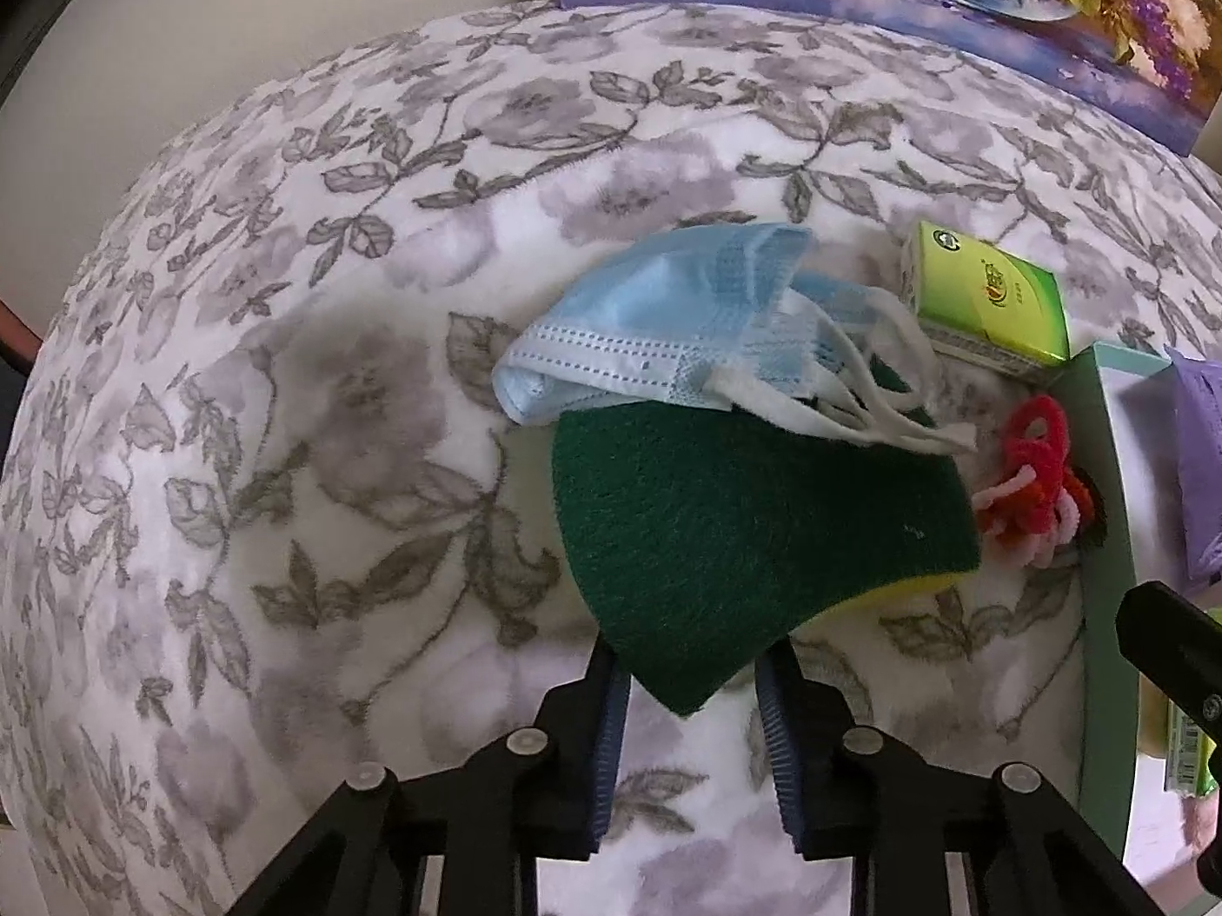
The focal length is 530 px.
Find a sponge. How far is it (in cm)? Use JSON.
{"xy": [711, 529], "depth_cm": 11.0}
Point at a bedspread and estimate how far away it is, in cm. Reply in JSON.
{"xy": [276, 557], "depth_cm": 14.7}
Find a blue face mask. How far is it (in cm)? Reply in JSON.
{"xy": [706, 317], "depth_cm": 11.6}
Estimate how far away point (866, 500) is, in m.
0.113
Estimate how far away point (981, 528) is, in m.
0.139
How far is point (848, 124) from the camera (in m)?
0.200
